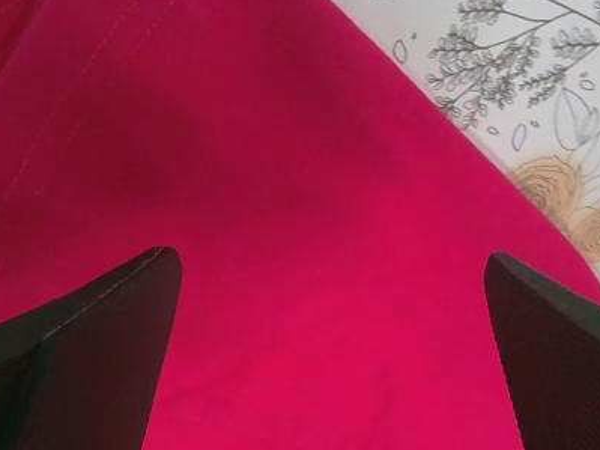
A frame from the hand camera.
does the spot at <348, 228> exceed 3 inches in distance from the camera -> yes
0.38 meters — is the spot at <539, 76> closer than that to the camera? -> yes
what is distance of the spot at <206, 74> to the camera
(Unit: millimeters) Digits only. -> 152
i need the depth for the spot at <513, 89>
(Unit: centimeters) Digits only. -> 18.4
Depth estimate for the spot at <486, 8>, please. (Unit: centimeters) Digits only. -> 16.7
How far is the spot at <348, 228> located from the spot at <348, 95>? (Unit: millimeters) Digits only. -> 45
